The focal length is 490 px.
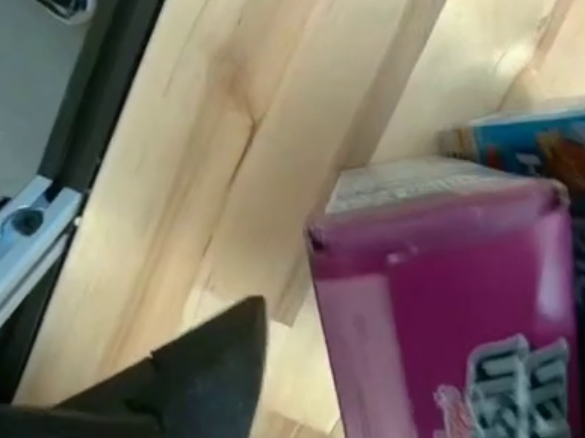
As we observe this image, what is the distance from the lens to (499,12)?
17.7 centimetres

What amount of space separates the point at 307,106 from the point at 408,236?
0.422ft

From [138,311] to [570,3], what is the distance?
0.690 feet

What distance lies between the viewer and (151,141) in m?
0.200

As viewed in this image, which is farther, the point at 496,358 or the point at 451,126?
the point at 451,126

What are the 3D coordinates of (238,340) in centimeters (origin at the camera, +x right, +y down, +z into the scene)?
(-0.9, 2.0, 8.3)

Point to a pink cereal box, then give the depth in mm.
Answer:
(449, 342), 71 mm

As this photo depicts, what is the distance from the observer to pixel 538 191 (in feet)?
0.235

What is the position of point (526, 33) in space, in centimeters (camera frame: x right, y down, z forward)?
(8.9, -7.1, 17.7)

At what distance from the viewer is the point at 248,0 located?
0.188 metres

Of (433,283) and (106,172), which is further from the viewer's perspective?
(106,172)

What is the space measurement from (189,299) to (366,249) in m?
0.149

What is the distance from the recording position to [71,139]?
203 mm

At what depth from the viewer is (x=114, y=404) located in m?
0.064

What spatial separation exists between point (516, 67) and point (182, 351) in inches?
6.47

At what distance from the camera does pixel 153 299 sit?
0.210 meters

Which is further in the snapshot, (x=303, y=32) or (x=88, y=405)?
(x=303, y=32)

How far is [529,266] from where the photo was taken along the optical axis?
69 mm
